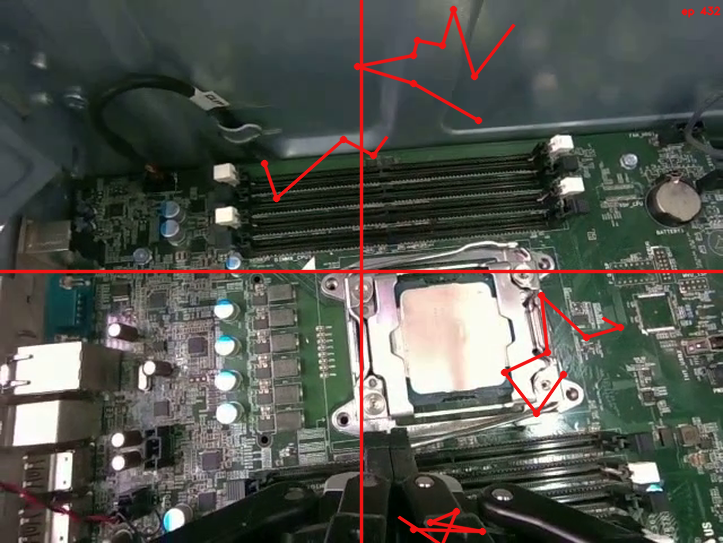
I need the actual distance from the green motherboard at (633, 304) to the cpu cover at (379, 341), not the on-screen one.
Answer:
11.3 centimeters
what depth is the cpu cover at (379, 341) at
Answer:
18.3 centimeters
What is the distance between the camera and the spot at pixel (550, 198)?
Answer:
19.6 centimeters
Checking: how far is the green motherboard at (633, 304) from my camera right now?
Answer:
19.4 centimeters
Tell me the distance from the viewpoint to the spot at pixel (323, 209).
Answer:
20.3 centimeters
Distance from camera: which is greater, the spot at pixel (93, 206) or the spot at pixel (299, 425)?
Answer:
the spot at pixel (93, 206)
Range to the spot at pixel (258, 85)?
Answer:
16.7 centimeters
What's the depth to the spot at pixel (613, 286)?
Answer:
19.6 centimeters
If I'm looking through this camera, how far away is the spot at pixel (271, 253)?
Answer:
19.6 centimeters
